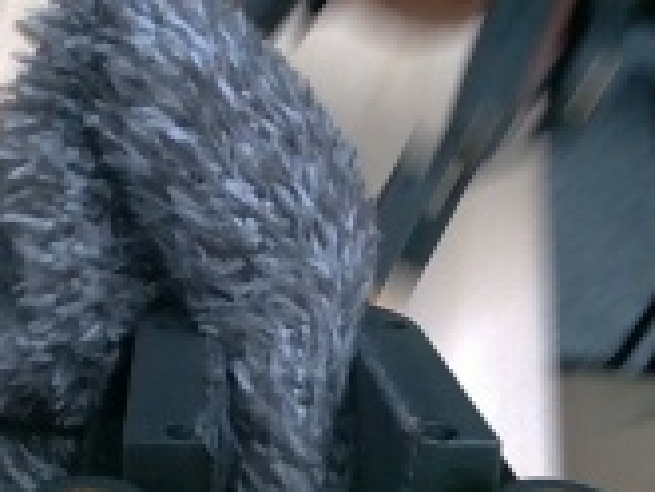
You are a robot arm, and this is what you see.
- How far is point (164,180) away from point (323,307), in cm? Roughly is fine.
- Approximately 2 cm.
- Report the depth value at point (323,307). Answer in cm. Roughly is fine.
- Approximately 9 cm.
- Estimate the camera's range to point (208,434). Answer in cm. Roughly is fine.
- Approximately 7 cm.
- what is distance of point (164,180) to the camera
Answer in cm. Roughly is fine.
- Approximately 9 cm.
